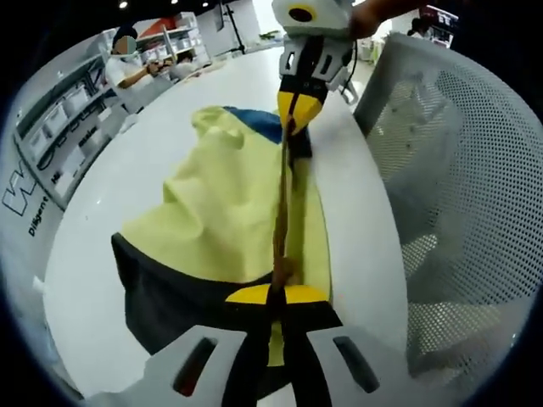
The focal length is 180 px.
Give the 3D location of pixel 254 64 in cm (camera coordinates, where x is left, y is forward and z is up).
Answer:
(10.7, 72.2, 71.1)

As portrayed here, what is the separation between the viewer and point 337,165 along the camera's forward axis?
0.191 meters

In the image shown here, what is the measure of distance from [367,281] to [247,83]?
591 millimetres

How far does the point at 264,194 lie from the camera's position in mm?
183

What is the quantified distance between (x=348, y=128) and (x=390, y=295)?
0.219 meters

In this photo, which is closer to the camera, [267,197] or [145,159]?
[267,197]

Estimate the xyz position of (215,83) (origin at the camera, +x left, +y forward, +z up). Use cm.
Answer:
(25.5, 61.5, 51.0)

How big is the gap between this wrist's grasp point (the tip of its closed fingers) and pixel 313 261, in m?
0.035

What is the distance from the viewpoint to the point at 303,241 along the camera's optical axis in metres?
0.148

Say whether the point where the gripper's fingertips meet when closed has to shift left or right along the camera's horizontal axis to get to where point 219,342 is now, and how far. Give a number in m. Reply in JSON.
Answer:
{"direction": "left", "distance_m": 0.018}

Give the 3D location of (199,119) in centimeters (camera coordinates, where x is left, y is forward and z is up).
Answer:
(12.2, 25.3, 13.7)

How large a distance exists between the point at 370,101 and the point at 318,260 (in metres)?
0.244

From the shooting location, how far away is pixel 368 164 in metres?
0.183

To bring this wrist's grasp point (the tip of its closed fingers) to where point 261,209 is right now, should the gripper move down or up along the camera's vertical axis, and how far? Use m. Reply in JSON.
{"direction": "up", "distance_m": 0.045}

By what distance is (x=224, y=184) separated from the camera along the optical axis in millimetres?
190

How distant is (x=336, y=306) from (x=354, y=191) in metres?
0.109

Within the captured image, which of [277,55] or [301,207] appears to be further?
[277,55]

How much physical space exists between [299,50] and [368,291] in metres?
0.251

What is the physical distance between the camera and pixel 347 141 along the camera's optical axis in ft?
0.699

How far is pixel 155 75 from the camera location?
1018 mm

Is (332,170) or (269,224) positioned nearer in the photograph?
(269,224)

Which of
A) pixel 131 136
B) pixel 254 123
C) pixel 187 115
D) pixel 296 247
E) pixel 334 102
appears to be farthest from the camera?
pixel 131 136

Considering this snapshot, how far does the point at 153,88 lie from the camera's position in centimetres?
104.1

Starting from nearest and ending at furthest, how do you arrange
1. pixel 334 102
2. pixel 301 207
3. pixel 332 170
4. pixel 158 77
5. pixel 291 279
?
pixel 291 279 → pixel 301 207 → pixel 332 170 → pixel 334 102 → pixel 158 77

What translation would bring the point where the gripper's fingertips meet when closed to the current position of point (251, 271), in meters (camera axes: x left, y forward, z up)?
(0.016, 0.014, -0.005)

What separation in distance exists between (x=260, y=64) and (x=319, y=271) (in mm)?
940

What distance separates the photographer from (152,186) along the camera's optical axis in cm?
24.7
